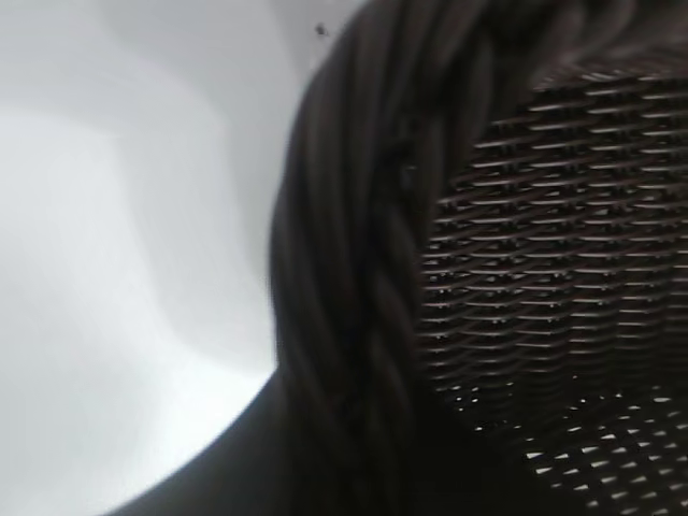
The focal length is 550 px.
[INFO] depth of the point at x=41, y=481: 19.8 centimetres
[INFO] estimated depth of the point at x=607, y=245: 21.8 centimetres
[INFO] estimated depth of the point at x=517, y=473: 7.0 centimetres
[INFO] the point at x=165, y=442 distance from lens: 20.5 centimetres
